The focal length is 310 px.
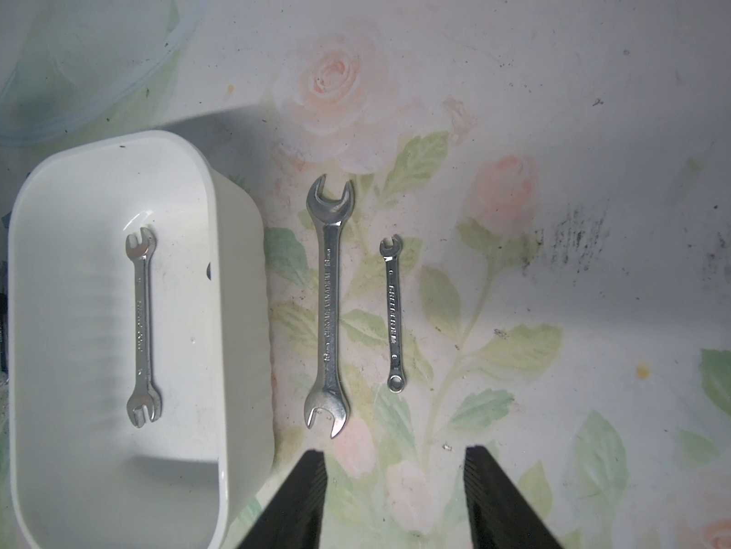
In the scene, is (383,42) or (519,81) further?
(383,42)

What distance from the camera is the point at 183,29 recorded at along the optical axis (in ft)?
0.931

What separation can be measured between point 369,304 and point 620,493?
0.608ft

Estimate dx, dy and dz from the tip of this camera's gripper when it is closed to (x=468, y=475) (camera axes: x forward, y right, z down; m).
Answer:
(-0.007, 0.024, 0.002)

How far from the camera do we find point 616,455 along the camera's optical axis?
0.172 meters

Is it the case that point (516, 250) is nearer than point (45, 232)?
Yes

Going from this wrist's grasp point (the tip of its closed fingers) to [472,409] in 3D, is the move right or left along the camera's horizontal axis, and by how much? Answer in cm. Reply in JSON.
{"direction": "right", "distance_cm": 6.4}

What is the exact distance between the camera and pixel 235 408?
0.182 meters

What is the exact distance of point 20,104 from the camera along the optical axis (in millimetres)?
339

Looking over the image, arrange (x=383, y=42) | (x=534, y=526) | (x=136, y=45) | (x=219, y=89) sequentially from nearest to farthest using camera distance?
(x=534, y=526) → (x=383, y=42) → (x=219, y=89) → (x=136, y=45)

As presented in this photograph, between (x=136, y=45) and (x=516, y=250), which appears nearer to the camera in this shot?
(x=516, y=250)

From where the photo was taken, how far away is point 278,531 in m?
0.064

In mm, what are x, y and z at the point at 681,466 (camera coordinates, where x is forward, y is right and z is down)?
(162, 181, 102)

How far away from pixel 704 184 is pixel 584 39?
0.361ft

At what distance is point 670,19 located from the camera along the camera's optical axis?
179 mm

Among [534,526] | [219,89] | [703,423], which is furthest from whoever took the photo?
[219,89]

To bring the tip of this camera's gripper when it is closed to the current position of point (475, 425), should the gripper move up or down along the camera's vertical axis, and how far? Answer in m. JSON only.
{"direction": "down", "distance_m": 0.039}

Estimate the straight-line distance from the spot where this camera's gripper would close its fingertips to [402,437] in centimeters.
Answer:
12.6

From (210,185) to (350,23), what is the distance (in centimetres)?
16.1

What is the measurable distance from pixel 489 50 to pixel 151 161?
24.3 centimetres

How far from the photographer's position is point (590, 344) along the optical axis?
0.179m

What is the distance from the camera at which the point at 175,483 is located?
25.1 centimetres

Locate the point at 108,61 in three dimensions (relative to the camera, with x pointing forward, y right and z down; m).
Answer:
(0.308, -0.239, -0.185)

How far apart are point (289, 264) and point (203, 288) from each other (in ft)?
0.255

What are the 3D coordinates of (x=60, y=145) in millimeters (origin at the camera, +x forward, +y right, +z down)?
(320, -294, -115)

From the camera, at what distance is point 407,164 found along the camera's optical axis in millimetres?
219

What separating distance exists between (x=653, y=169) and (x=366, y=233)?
18.2cm
